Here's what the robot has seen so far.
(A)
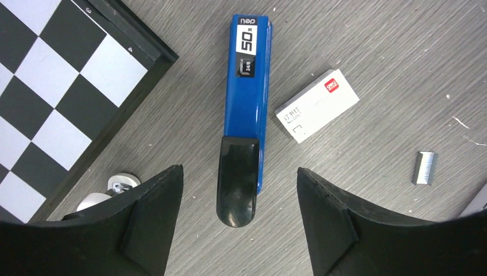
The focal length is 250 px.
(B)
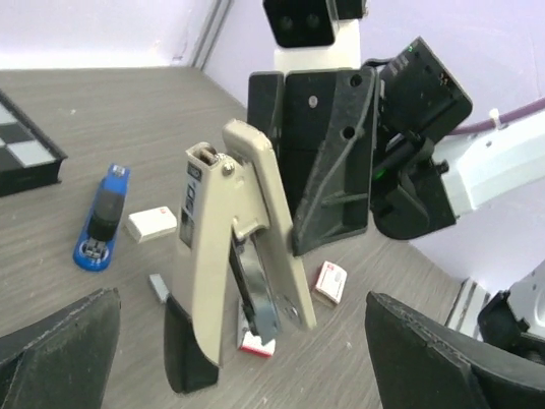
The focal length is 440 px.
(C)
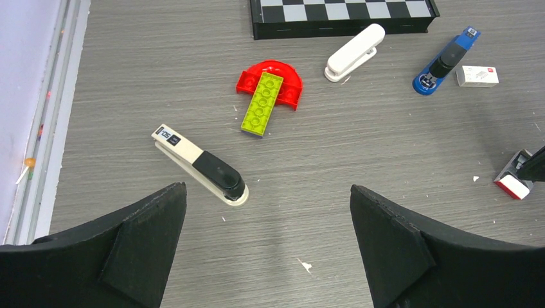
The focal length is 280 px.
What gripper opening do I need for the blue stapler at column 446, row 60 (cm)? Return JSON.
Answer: {"estimate_cm": 3.0}
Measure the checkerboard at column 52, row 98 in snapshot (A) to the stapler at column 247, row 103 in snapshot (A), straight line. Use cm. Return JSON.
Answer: {"estimate_cm": 14.4}
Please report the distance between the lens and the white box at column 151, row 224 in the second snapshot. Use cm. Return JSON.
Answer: {"estimate_cm": 51.0}
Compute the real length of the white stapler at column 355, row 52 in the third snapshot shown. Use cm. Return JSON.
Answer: {"estimate_cm": 11.0}
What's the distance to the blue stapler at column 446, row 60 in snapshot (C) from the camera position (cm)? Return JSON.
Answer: {"estimate_cm": 39.6}
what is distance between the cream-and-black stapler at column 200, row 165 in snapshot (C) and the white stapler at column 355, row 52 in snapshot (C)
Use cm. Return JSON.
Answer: {"estimate_cm": 28.1}
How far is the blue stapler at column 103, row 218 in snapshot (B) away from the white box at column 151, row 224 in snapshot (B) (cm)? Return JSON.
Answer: {"estimate_cm": 9.8}
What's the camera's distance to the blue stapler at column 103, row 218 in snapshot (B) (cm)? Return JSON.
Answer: {"estimate_cm": 41.5}
